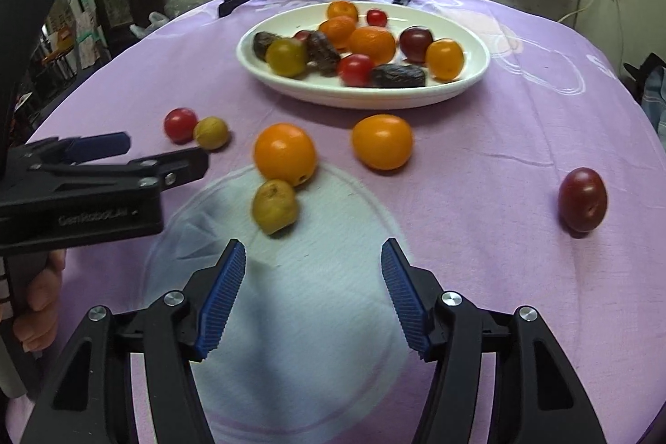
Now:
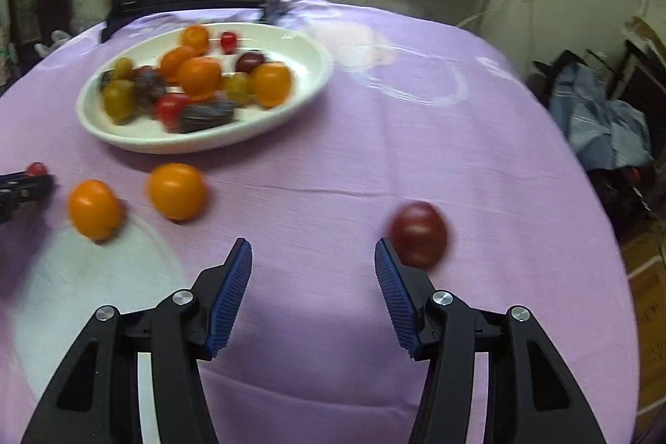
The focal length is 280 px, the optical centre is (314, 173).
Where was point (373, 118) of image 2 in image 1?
[523, 99]
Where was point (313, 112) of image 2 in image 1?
[477, 89]
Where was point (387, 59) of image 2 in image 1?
[518, 49]
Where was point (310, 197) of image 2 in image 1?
[494, 160]
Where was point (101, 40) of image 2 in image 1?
[220, 15]
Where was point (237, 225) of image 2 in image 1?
[439, 179]
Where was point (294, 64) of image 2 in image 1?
hidden
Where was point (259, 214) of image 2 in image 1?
[456, 171]
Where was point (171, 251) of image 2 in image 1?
[378, 200]
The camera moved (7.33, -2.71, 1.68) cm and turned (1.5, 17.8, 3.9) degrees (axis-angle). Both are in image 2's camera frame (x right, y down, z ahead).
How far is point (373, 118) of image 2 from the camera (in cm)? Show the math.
Same point in image 1: (523, 99)
Lens distortion: too large to triangulate
Depth by eye ~ 24.9 cm
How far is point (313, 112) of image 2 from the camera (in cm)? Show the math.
Same point in image 1: (477, 89)
Lens distortion: too large to triangulate
Depth by eye ~ 24.8 cm
